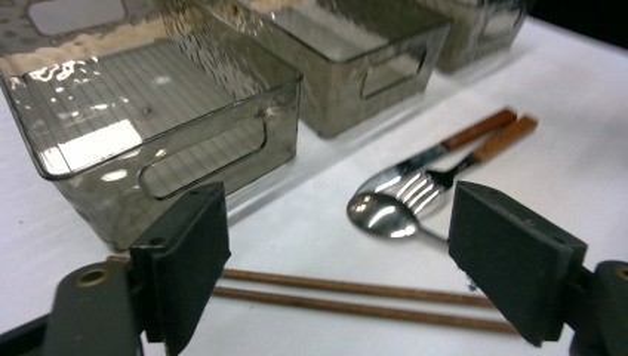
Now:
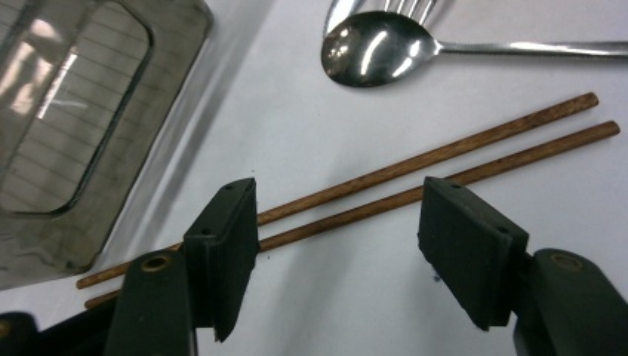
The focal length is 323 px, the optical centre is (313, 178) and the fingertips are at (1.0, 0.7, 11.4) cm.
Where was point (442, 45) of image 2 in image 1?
[424, 229]
